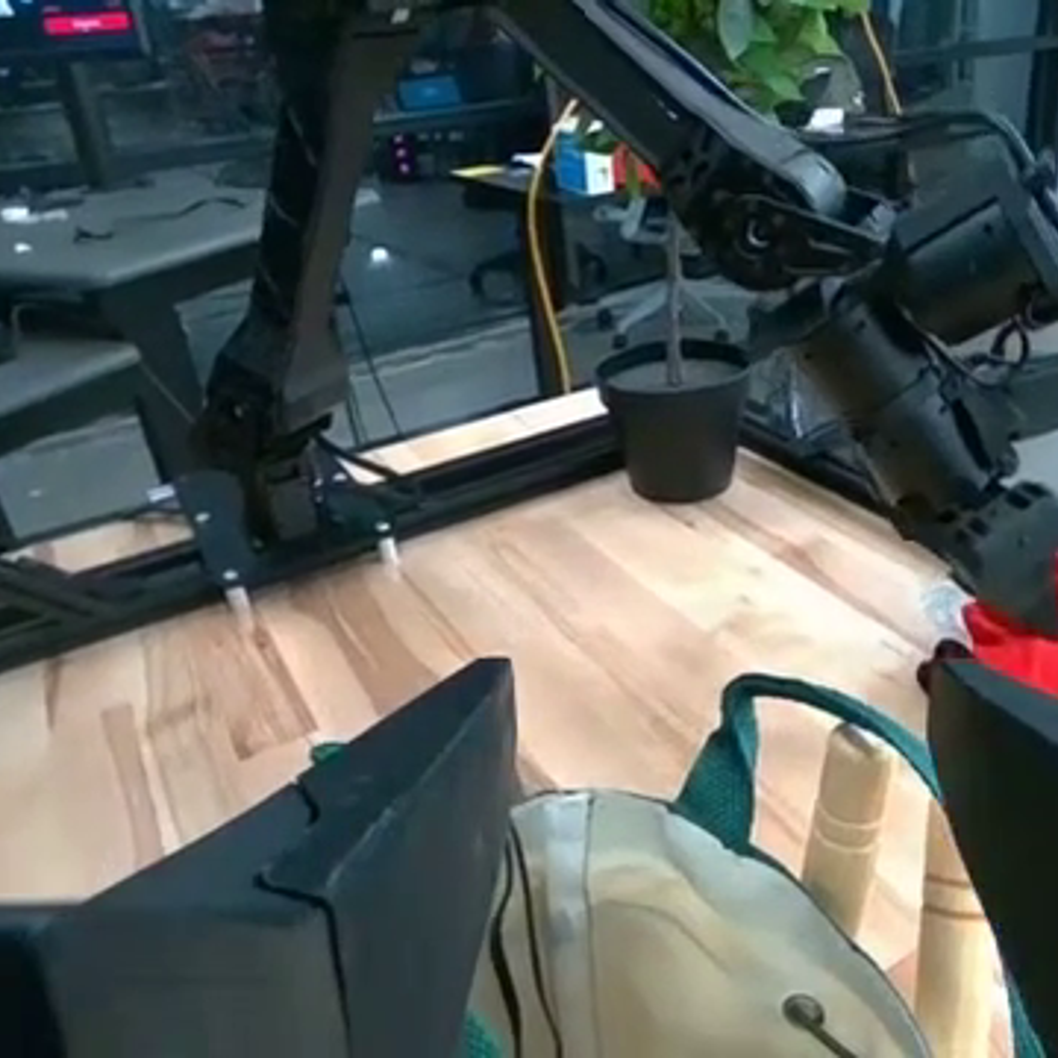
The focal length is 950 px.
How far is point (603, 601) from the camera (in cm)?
62.3
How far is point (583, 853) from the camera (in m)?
0.262
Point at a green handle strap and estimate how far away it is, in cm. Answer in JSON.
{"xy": [712, 803], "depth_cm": 24.9}
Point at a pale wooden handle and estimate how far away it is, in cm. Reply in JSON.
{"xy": [856, 768], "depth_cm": 22.7}
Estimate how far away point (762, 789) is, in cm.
46.2
